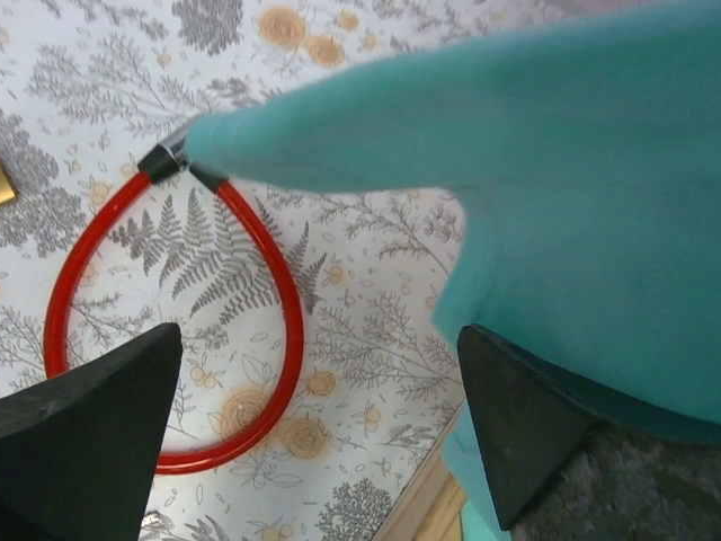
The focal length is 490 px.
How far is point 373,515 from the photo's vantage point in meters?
0.339

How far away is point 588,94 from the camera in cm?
9.0

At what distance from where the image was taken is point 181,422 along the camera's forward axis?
1.048 ft

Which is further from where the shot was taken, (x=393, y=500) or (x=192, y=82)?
(x=192, y=82)

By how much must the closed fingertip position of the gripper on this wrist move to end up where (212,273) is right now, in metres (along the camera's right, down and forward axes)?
(-0.095, -0.018, 0.197)

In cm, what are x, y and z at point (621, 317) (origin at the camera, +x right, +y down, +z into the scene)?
(5.5, 1.0, 10.7)

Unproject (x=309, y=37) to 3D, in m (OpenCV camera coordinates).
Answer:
(-0.044, -0.195, 0.408)

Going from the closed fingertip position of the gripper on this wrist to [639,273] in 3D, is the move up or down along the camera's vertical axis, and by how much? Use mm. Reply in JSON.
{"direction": "up", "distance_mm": 19}

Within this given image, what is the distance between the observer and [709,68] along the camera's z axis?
0.259 feet

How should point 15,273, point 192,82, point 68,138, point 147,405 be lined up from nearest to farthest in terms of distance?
point 147,405
point 15,273
point 68,138
point 192,82

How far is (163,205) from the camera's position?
1.137ft

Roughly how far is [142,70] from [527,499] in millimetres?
388

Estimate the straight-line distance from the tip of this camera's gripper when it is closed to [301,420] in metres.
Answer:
0.212

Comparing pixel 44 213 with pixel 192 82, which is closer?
pixel 44 213

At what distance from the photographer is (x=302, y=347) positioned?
1.129 feet

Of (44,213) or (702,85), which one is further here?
(44,213)

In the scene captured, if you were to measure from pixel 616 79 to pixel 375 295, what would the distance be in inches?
11.59

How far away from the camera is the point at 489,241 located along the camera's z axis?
0.131 m

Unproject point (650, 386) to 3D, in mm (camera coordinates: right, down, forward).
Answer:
(61, 24, 107)

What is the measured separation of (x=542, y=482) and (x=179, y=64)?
38.6 cm

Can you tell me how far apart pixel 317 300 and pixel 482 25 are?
0.301 meters

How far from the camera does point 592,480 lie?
0.260 ft

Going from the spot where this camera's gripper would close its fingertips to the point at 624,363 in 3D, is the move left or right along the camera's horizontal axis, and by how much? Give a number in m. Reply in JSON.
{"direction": "right", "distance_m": 0.070}

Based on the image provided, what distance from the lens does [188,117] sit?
36.5 cm

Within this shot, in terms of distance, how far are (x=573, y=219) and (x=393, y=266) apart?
0.277 meters

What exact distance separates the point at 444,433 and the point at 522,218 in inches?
10.91

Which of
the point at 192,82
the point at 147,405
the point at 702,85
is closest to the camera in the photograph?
the point at 702,85
